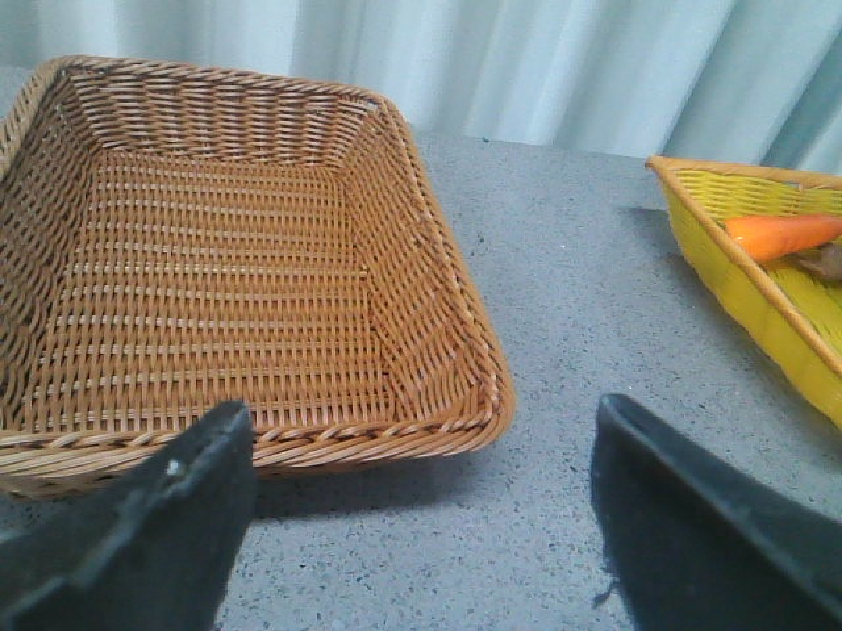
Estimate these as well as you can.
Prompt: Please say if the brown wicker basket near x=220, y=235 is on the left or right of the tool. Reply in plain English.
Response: Left!

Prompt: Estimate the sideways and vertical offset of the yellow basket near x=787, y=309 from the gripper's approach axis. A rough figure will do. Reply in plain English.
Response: The sideways and vertical offset from the gripper's axis to the yellow basket near x=787, y=309 is 0.22 m to the right and 0.08 m down.

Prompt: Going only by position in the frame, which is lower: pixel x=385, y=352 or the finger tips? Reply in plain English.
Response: The finger tips are lower in the frame.

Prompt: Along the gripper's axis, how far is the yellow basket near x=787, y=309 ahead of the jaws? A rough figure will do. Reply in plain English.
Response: Approx. 0.26 m.

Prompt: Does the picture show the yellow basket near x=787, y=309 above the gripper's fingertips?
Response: Yes.

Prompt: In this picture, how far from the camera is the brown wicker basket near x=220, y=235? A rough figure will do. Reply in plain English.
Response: Somewhere near 0.40 m.

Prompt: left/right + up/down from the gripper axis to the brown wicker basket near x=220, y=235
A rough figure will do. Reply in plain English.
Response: Go 0.12 m to the left and 0.04 m down.

